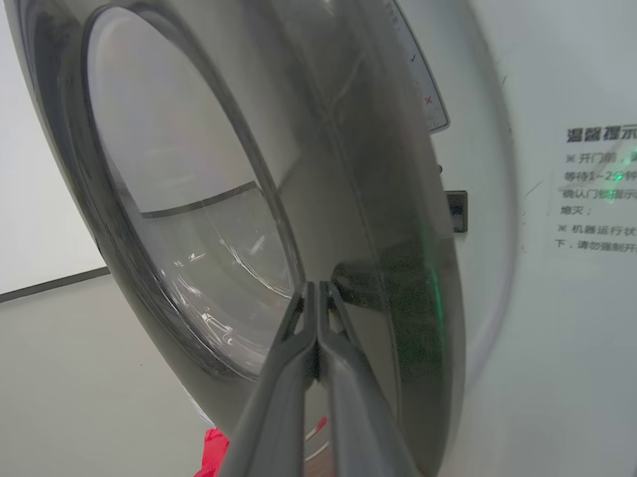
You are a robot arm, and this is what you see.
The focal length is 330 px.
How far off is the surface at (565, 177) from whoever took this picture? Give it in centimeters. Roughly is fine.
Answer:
11 cm.
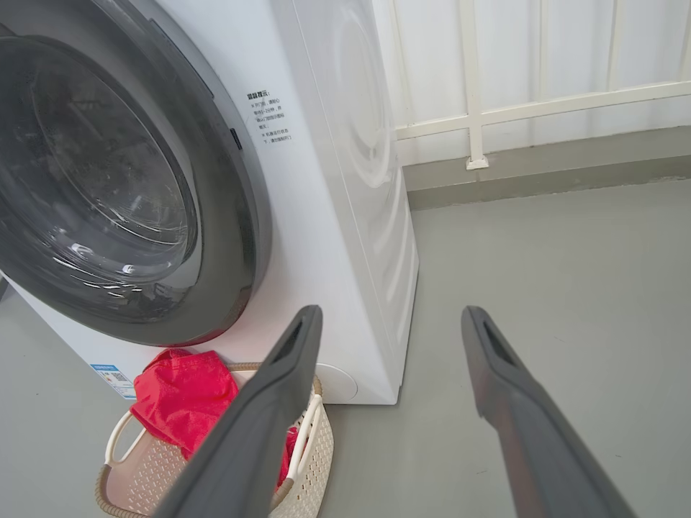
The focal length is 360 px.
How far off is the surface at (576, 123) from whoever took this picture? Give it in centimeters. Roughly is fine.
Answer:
113 cm.
